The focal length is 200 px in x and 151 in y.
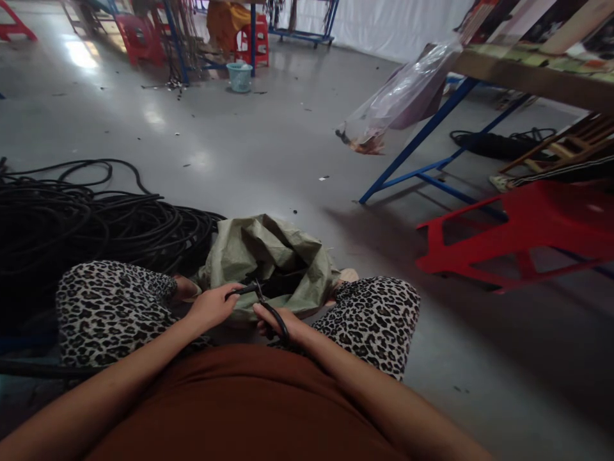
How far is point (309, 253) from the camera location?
28.42 inches

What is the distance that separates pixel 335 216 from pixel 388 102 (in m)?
0.66

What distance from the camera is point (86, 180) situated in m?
0.92

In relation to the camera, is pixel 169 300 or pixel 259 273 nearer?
pixel 169 300

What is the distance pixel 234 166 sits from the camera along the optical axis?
1.31 metres

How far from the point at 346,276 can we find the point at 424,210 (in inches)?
33.63

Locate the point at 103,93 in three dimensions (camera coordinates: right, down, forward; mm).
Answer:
(-1827, -1650, 1516)

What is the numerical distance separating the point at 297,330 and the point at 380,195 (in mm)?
1185

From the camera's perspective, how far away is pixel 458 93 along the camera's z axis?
0.72 metres

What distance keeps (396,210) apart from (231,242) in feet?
3.43

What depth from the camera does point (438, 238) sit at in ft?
3.45

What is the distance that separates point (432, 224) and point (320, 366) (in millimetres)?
1080

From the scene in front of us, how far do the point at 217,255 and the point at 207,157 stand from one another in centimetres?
116.9

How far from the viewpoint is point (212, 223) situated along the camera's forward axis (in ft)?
2.86

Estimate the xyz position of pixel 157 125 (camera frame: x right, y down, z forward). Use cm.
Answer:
(-118.0, -110.6, 140.3)

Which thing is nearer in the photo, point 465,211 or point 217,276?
point 217,276

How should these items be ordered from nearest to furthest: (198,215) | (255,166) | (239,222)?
(239,222)
(198,215)
(255,166)

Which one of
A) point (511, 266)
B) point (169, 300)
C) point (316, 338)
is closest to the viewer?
point (316, 338)

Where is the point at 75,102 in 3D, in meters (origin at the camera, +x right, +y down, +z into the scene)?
(-1.872, -1.390, 1.328)

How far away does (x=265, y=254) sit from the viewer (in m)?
0.75

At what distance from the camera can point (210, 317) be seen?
1.026 feet

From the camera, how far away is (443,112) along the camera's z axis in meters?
0.77

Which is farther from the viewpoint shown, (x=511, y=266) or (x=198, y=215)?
(x=511, y=266)
